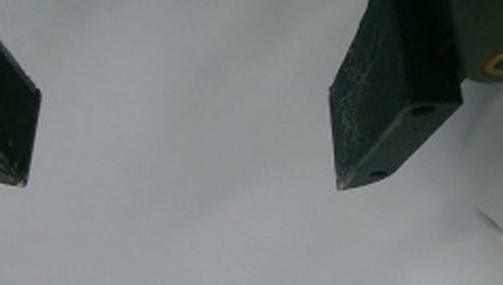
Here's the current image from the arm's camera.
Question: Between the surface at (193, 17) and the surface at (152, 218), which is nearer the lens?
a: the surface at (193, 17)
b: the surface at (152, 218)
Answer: a: the surface at (193, 17)

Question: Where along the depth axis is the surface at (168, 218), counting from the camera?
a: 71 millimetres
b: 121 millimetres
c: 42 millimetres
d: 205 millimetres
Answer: d: 205 millimetres

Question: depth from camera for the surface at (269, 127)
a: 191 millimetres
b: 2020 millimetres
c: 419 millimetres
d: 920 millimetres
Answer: a: 191 millimetres

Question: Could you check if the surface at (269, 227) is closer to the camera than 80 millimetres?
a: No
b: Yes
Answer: a: No

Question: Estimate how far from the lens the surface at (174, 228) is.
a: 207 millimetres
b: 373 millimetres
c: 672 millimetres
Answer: a: 207 millimetres

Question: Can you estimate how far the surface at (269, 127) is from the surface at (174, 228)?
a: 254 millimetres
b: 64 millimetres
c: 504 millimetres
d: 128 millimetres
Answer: b: 64 millimetres

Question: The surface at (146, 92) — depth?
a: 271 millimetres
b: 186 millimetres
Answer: b: 186 millimetres

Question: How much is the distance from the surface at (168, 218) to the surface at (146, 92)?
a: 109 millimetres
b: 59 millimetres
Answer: b: 59 millimetres

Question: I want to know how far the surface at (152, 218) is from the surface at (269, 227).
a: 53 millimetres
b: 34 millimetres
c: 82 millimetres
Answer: a: 53 millimetres

